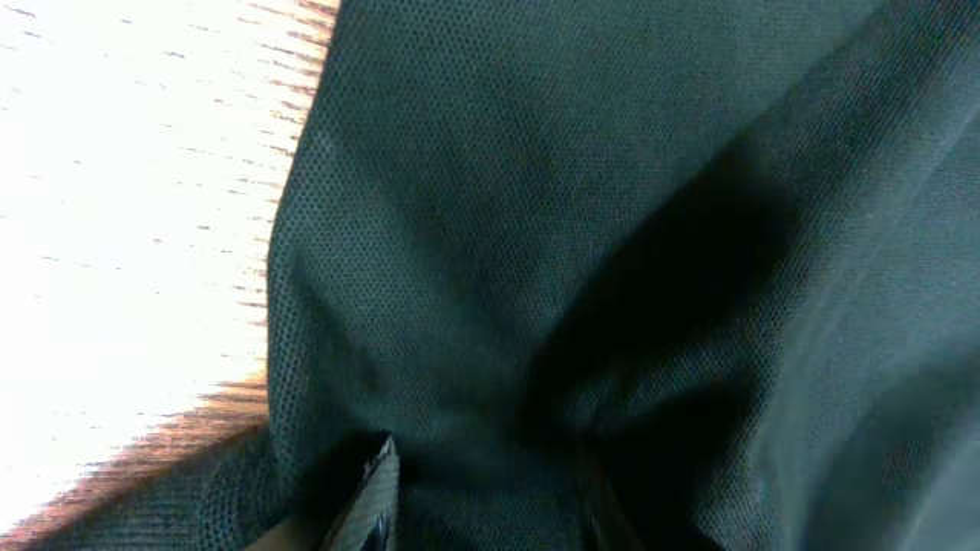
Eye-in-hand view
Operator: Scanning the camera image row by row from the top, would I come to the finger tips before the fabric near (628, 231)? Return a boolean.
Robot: false
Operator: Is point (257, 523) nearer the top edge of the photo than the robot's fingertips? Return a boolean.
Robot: false
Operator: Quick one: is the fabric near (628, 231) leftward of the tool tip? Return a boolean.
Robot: false
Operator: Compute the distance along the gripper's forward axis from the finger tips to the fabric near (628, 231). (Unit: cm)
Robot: approximately 1.8 centimeters
